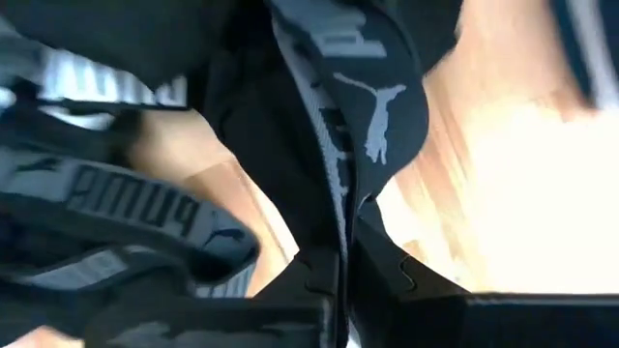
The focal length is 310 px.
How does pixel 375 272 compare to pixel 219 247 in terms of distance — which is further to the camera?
pixel 219 247

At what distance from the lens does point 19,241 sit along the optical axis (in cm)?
18.8

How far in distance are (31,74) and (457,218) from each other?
0.278 m

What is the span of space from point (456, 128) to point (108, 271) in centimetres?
24.2

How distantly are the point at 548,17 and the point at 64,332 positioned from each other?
37.8 centimetres

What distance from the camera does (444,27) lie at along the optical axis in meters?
0.195

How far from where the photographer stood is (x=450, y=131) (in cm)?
21.2

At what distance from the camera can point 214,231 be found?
20.7 cm

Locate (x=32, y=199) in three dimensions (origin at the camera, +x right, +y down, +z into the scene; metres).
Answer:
(-0.162, 0.014, 0.176)

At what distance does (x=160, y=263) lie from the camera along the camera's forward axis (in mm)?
189

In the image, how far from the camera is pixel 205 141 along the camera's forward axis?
212 millimetres

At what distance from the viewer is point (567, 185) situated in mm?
216

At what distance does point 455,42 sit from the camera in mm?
203

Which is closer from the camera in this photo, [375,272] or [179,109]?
[375,272]

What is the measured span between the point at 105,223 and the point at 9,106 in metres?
0.094

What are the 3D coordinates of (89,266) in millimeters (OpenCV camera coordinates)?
(-135, 55, 185)

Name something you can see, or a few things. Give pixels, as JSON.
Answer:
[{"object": "grey logo band", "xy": [375, 117]}]

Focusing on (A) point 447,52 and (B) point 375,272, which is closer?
(B) point 375,272
